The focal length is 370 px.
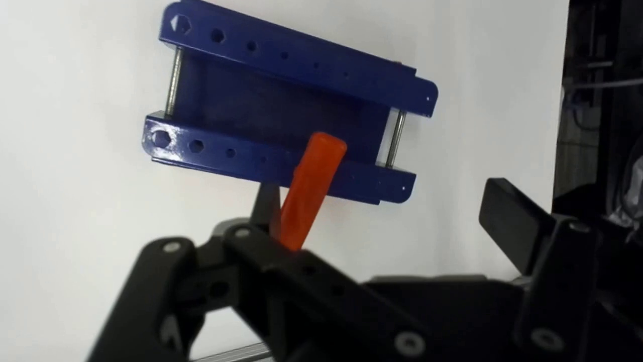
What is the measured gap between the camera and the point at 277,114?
0.300m

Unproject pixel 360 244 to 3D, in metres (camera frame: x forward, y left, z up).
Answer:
(0.383, -0.038, -0.064)

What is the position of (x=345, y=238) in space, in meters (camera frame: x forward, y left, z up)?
(0.379, -0.023, -0.057)

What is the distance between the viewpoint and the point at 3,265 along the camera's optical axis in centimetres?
29.5

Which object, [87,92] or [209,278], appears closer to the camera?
[209,278]

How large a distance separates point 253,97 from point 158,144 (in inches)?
3.32

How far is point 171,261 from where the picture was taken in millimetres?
97

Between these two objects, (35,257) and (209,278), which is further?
(35,257)

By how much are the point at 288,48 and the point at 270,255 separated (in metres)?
0.189

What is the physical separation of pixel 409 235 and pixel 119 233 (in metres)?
0.275

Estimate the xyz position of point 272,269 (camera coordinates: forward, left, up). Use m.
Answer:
(0.090, 0.013, -0.021)

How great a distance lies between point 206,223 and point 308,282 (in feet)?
0.883

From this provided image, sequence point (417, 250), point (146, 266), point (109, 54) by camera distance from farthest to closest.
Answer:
point (417, 250) → point (109, 54) → point (146, 266)

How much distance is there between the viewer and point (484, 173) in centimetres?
38.9

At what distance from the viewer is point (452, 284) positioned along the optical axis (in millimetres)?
91

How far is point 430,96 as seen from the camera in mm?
287

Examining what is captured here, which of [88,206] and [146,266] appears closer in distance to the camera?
[146,266]

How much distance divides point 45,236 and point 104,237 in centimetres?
4.2

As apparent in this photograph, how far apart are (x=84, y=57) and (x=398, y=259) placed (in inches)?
13.28

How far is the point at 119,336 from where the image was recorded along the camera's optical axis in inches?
2.89

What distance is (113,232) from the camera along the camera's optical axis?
0.309 meters

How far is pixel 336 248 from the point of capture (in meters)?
0.378

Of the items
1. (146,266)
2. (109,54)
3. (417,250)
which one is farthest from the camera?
(417,250)
